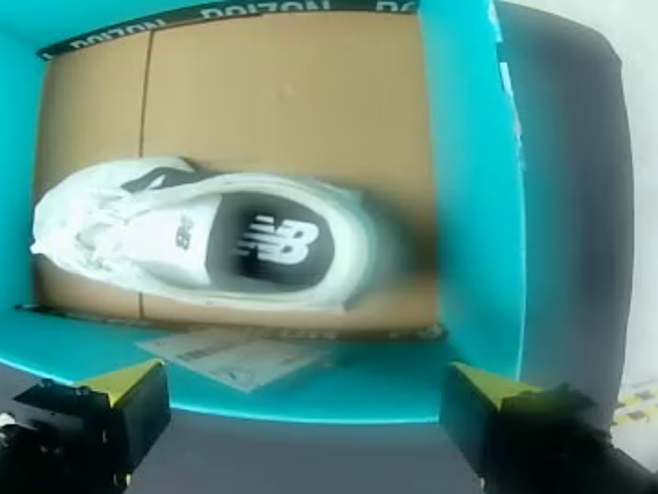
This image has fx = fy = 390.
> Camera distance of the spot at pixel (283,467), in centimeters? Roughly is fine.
That's 32cm.
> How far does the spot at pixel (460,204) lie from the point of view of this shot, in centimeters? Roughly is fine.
24cm, roughly.
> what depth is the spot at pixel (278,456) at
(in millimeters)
Estimated at 317mm.
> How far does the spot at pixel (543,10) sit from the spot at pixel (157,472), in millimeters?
About 612mm.
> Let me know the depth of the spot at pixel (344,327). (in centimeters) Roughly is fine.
The camera is 30cm from the spot at pixel (344,327).
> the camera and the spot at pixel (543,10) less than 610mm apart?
Yep
